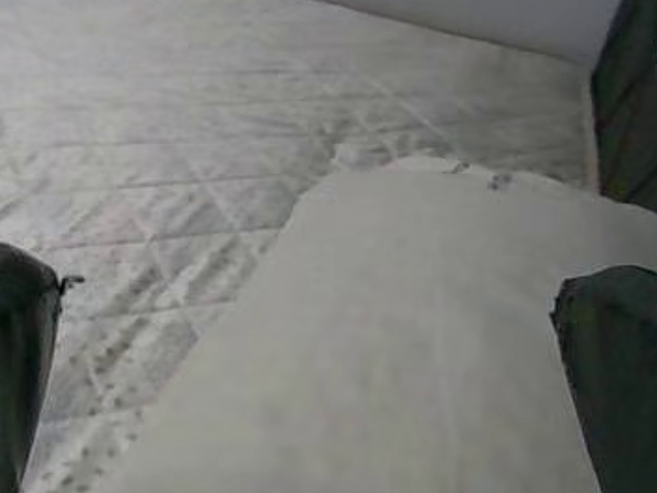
Input: Which has the lower depth value, the pillow at (x=398, y=450) or the spot at pixel (x=58, y=421)?
Output: The pillow at (x=398, y=450).
Input: I'm trying to tell which is farther from the camera, the spot at pixel (x=396, y=96) or the spot at pixel (x=122, y=417).
Output: The spot at pixel (x=396, y=96).
Input: What's the camera depth reading for the spot at pixel (x=200, y=150)? Measure in inches.
Output: Approximately 35.3 inches.
